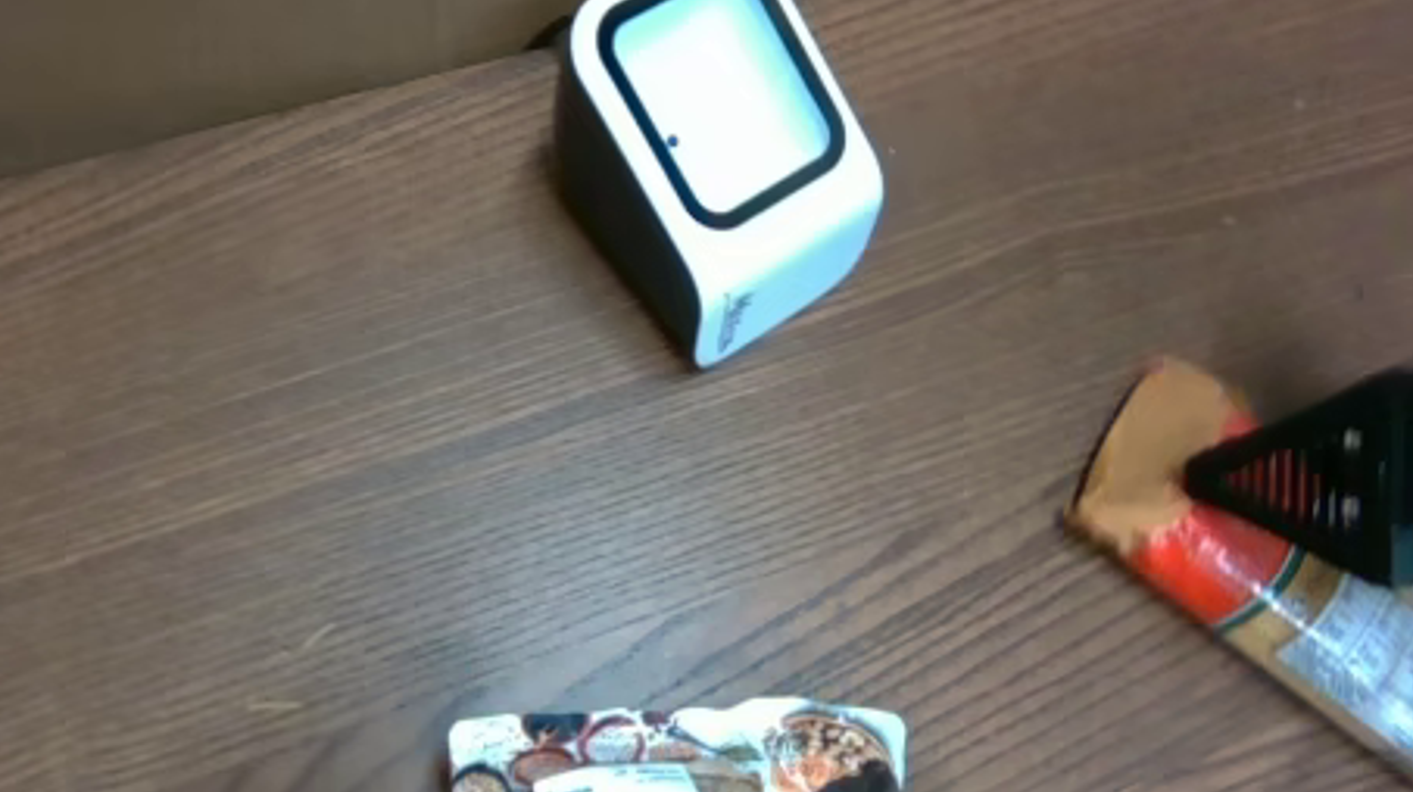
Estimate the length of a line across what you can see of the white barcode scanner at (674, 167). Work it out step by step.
True size ≈ 10.5 cm
Opposite edges: (581, 219), (832, 80)
Apparent size = √((832 − 581)² + (219 − 80)²) = 287 px
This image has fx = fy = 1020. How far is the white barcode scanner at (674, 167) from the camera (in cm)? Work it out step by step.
Depth = focal length × true size ÷ apparent size = 1020 × 10.5 ÷ 287 = 37.3 cm
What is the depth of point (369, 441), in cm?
38.6
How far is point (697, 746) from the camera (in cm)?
33.0
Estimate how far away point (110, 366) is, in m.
0.385
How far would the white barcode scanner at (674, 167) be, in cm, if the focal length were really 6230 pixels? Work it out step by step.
Depth = focal length × true size ÷ apparent size = 6230 × 10.5 ÷ 287 = 227.9 cm
